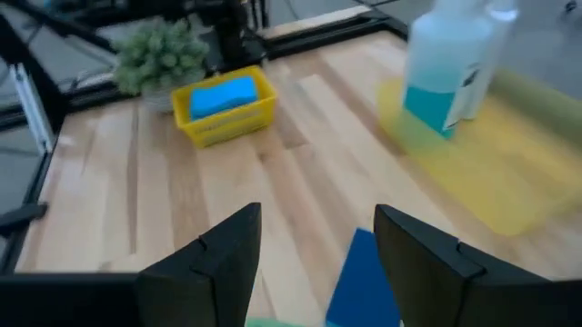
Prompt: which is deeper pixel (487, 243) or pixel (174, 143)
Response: Pixel (174, 143).

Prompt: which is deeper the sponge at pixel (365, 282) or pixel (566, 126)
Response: Pixel (566, 126).

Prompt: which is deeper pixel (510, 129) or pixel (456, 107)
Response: Pixel (510, 129).

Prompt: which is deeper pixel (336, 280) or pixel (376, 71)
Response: Pixel (376, 71).

